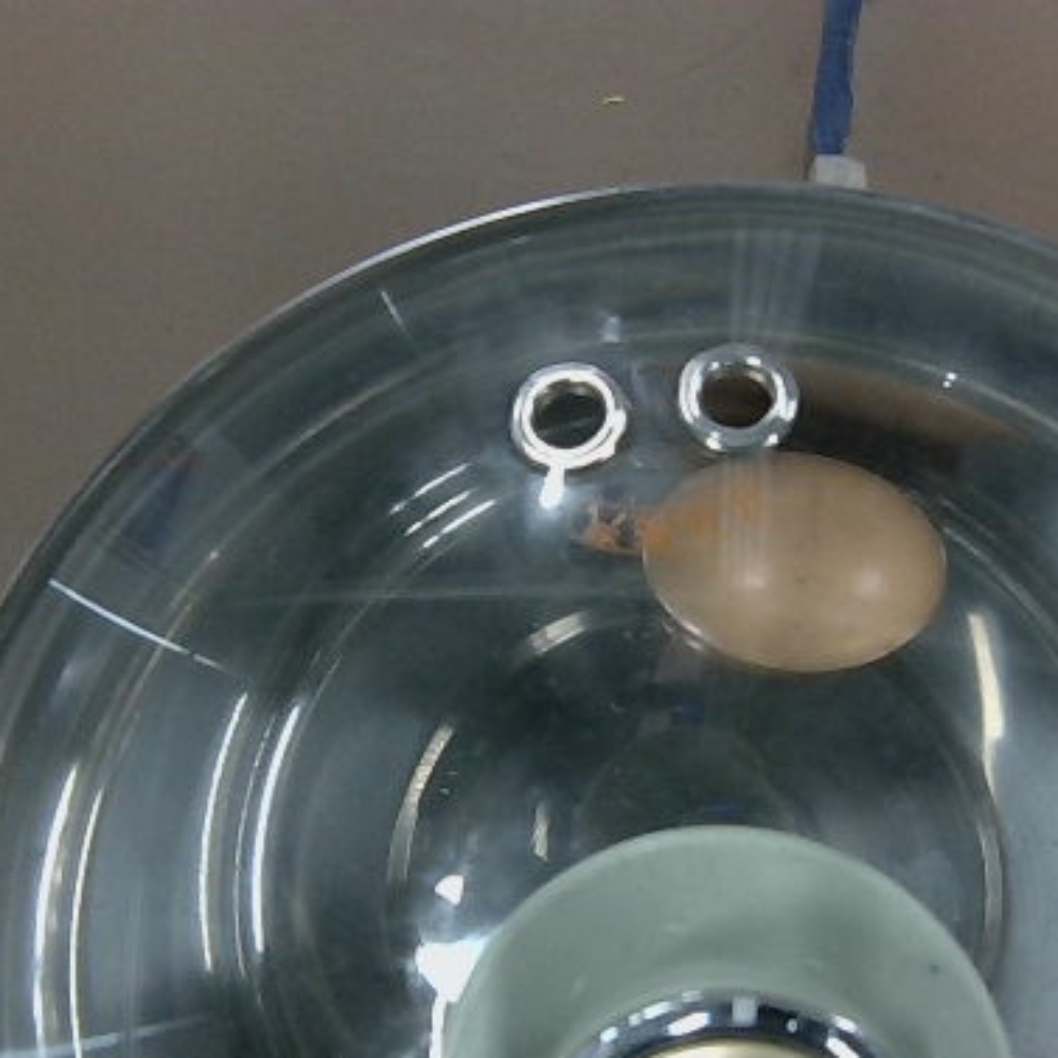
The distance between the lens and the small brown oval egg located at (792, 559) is 0.243 m.
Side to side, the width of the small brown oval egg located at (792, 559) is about 0.057 m.
